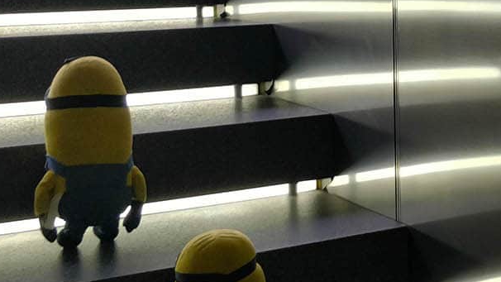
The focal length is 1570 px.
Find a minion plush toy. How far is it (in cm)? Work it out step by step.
Position in the image: (88, 155)
Edge pixels: (78, 244), (88, 55)
Size in pixels = sqrt((88 - 78)^2 + (244 - 55)^2) = 189 px
True size ≈ 20.5 cm
Distance = focal length * true size / size in pixels = 1570 * 20.5 / 189 = 170.3 cm
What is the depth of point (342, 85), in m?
2.06
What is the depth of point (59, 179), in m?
1.71
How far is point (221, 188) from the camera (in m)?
1.93
